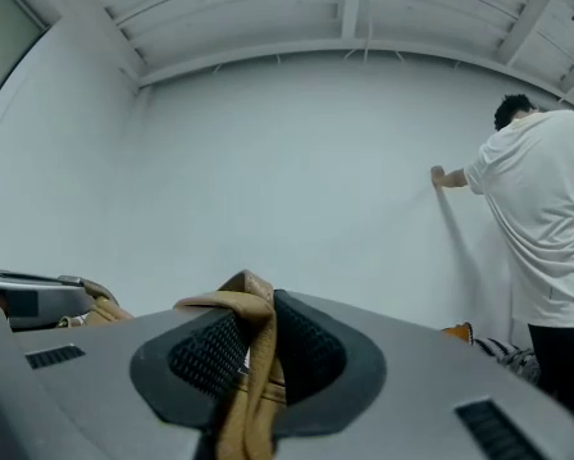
i need the depth for point (347, 28)
[metres] Answer in a sentence. The range from the camera to point (347, 28) is 1.007 meters.
Guess how far the wall at (296, 187) is from the lens. [metres] Answer in a sentence. Seen from the camera, the wall at (296, 187) lies at a depth of 1.171 meters.
Does the camera see point (250, 315) from a shorter distance than point (199, 235)? Yes or no? Yes.
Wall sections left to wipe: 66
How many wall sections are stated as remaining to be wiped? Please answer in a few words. 66 wall sections
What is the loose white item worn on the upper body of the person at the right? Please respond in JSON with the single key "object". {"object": "T-shirt"}
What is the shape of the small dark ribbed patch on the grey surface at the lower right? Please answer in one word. Rectangular
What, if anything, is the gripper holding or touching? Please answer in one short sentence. The gripper is holding a tan strap-like strip of material.
